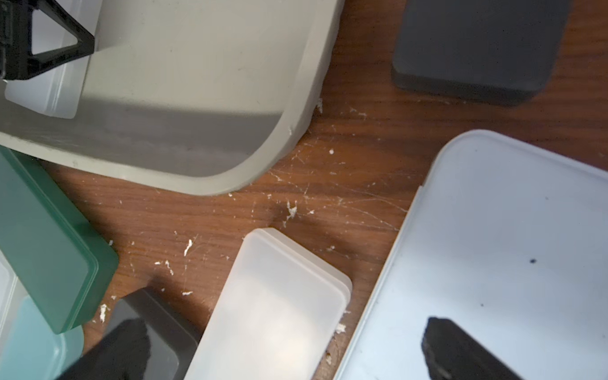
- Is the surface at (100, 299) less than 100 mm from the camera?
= no
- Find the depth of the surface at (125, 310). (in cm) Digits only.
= 20.7
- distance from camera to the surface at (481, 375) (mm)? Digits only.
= 74
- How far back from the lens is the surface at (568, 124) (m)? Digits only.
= 0.160
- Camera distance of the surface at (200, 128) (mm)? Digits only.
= 213
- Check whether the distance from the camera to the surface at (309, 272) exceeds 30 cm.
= no
